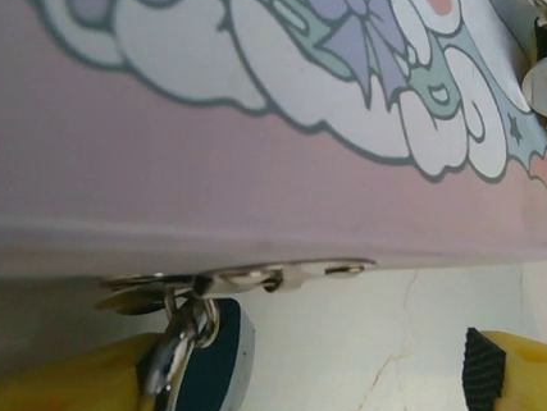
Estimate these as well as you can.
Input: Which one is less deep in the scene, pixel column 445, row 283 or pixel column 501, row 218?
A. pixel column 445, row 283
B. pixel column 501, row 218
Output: B.
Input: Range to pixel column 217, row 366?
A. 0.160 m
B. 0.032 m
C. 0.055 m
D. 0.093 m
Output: D.
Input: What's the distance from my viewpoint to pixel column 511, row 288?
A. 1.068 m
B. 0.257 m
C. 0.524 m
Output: B.
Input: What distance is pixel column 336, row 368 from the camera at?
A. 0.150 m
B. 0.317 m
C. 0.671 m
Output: A.
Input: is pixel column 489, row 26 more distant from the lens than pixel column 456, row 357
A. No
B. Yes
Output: A.
